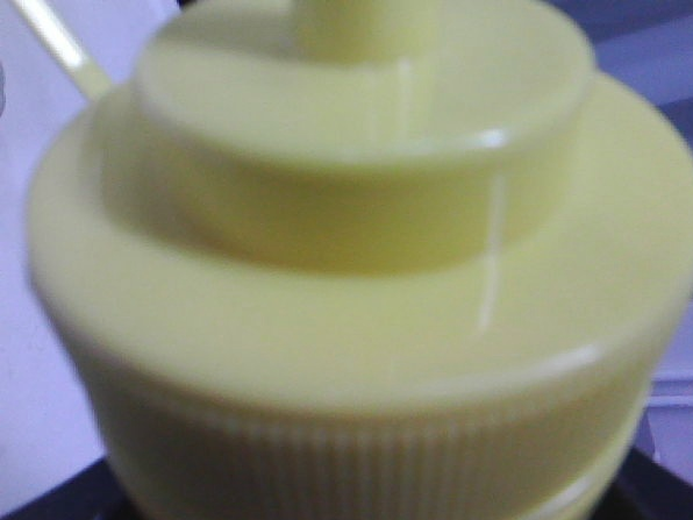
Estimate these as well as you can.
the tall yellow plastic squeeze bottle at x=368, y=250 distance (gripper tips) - 6.3 centimeters
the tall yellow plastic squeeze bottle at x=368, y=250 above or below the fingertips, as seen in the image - above
